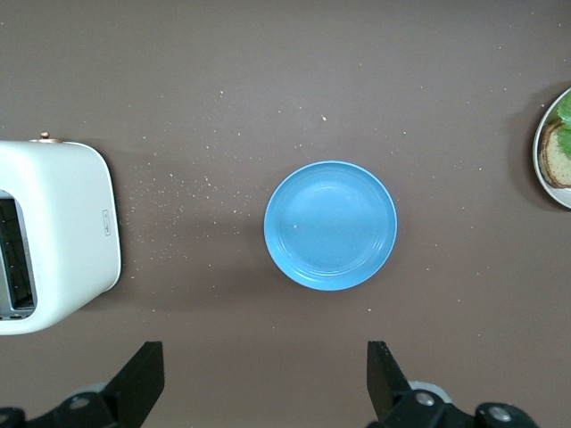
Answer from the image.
For alignment with the blue plate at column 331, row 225, how should the TCP move across and up or down in its own frame? (Unit: centimetres) Digits only. Count right and up as positive.
Answer: [7.5, 1.8]
What's the lateral misalignment of the toaster relative to the jaws? (Unit: centimetres) Digits only. Use signs: + is right.
Answer: -25.2
After going 17 cm forward, am I still short of the toaster?
Answer: yes
How far in front of the end effector tip, along its axis, is the blue plate? (Unit: centimetres) Digits only.
Answer: 37.1
What vertical offset, in the gripper frame, lies between the toaster and the gripper's approach axis? (Unit: centimetres) Digits only. Count up as positive.
Answer: 2.5
